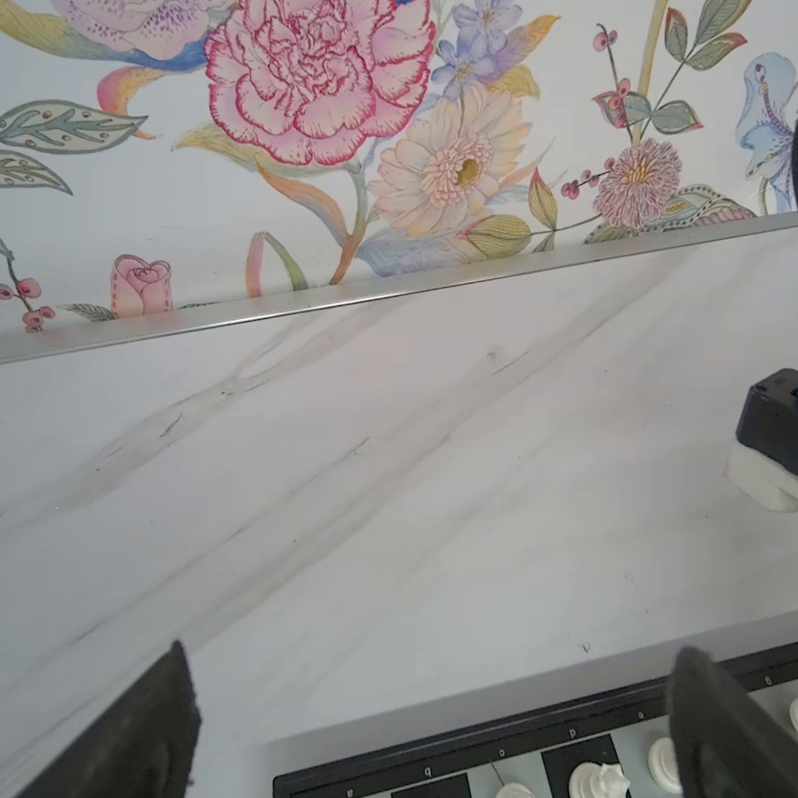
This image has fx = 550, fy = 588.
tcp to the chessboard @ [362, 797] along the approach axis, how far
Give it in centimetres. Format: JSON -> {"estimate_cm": 7.9}
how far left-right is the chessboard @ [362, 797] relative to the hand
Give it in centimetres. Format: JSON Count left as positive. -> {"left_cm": 3.0}
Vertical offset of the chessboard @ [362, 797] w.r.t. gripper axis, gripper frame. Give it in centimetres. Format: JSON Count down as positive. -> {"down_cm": 18.3}
